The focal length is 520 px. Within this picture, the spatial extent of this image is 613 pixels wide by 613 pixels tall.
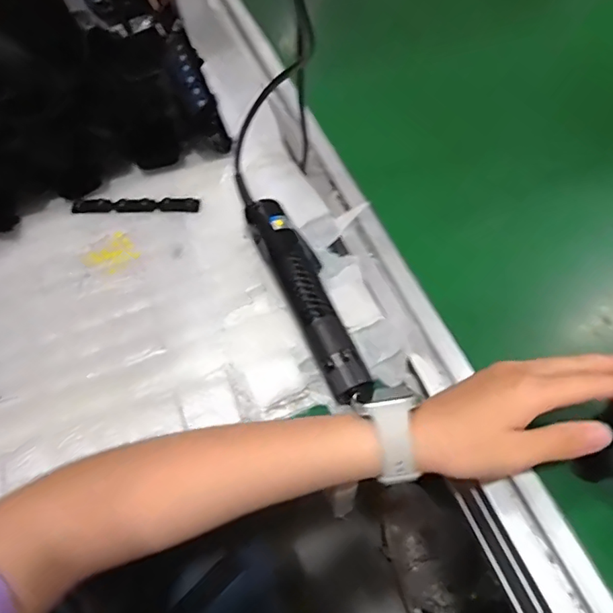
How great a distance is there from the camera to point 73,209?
0.52 m

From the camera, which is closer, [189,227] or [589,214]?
[189,227]

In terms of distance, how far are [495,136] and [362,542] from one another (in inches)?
31.85

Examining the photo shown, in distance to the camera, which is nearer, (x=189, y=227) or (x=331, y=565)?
(x=189, y=227)

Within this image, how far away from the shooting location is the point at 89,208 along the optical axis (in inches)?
20.31

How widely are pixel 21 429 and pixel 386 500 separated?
0.67m

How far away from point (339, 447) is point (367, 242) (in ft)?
0.77

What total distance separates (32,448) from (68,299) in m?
0.13

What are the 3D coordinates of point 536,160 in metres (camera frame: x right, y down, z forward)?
(0.288, -0.183, 0.654)

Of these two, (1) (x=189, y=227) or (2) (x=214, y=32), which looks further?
(2) (x=214, y=32)

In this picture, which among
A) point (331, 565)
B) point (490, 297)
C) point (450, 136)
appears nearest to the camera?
point (450, 136)

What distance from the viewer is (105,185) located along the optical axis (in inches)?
20.80

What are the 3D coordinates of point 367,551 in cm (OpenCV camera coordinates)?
(12.2, 49.1, 105.4)

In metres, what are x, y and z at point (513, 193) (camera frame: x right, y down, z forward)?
(0.267, -0.146, 0.673)

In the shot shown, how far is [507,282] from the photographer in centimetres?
70.8

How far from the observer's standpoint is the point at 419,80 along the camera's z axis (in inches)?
23.68

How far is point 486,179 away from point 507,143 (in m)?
0.05

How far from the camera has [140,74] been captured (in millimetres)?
466

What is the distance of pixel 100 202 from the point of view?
51.7cm

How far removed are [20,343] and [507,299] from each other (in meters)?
0.58

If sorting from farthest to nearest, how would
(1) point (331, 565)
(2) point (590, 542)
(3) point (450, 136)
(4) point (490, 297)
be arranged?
(1) point (331, 565)
(4) point (490, 297)
(3) point (450, 136)
(2) point (590, 542)

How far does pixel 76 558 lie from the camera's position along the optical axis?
0.961ft

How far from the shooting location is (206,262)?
1.575 ft
